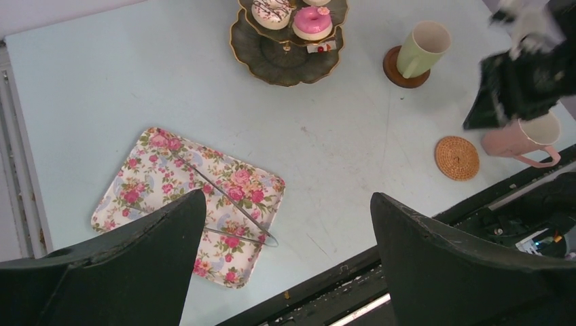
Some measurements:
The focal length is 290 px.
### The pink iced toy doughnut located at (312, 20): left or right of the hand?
Right

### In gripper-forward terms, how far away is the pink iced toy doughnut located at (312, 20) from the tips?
Roughly 42.7 cm

